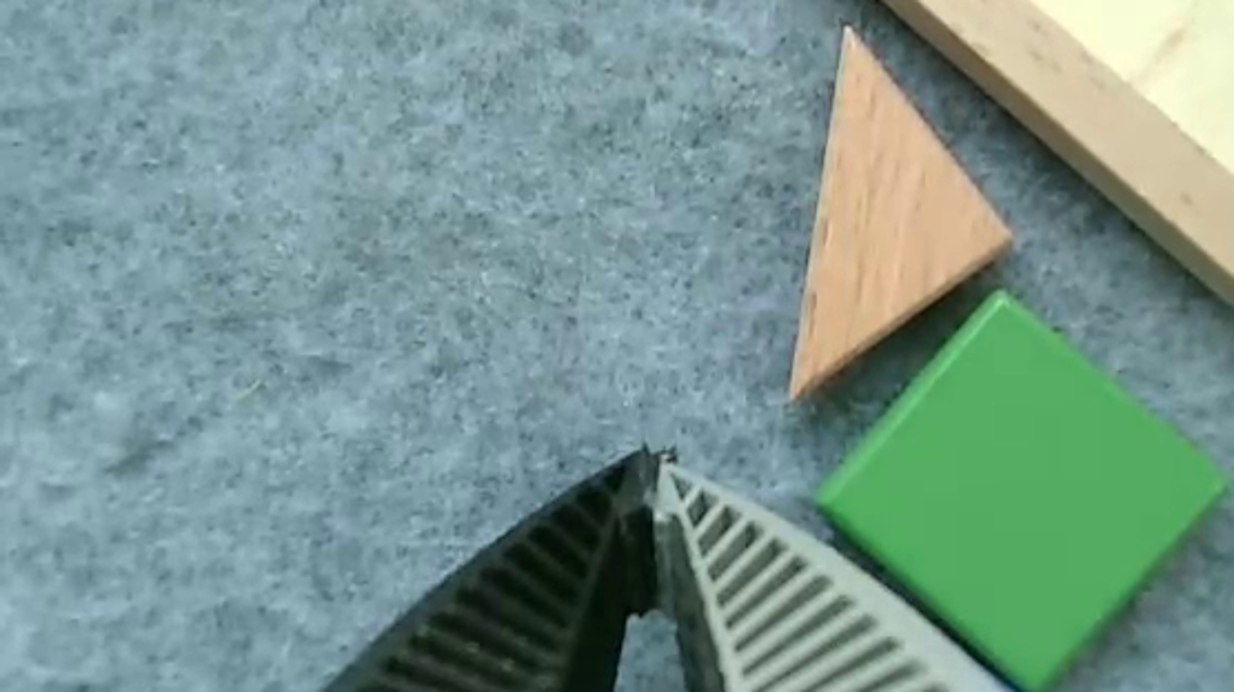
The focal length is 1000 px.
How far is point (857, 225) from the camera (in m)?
0.121
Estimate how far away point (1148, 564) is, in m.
0.113
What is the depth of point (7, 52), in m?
0.148
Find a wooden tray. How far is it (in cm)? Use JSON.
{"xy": [999, 25], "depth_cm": 12.4}
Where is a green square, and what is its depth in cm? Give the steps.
Location: (1022, 493)
Endpoints: (901, 391), (1134, 593)
Span in the image = √((1134 − 901)² + (593 − 391)²) = 308 px
Real span ≈ 3.4 cm
Distance = focal length × real span / span in the image = 1000 × 3.4 / 308 = 11.0 cm
